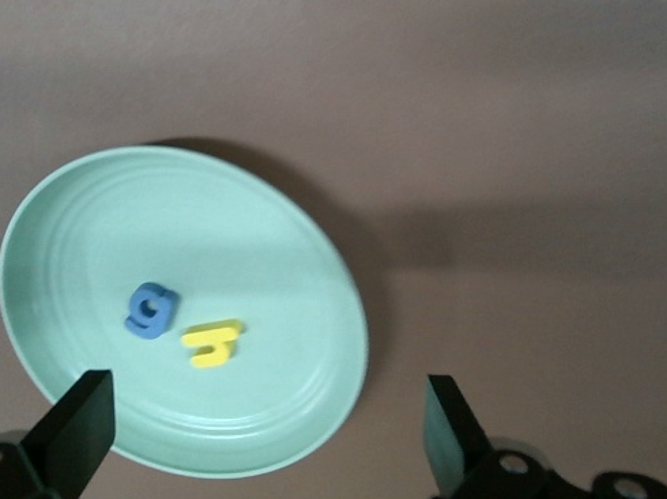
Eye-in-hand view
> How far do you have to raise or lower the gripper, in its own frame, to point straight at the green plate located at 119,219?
up: 1.7 in
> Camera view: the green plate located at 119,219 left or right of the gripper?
left
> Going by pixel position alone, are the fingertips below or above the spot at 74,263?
below
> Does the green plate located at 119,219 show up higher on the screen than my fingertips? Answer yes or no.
yes
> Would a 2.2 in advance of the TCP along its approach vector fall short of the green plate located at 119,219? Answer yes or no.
yes
